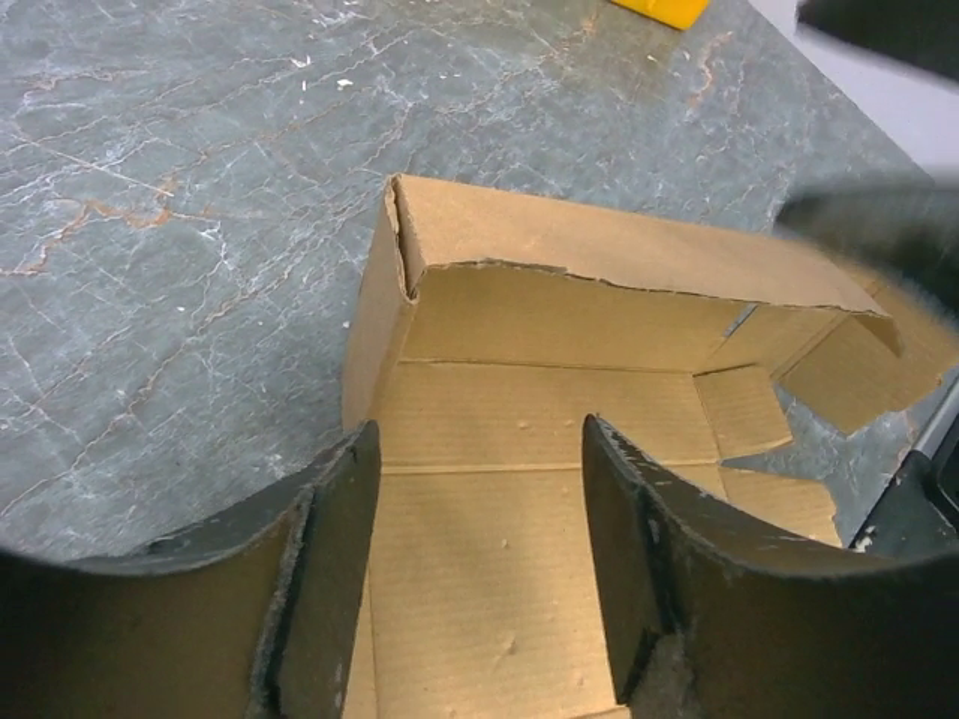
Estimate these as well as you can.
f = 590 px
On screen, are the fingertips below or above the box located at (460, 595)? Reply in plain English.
In the picture, the fingertips are above the box located at (460, 595).

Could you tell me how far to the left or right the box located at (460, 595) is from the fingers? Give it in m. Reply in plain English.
Looks like 0.008 m left.

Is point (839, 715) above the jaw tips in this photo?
No.

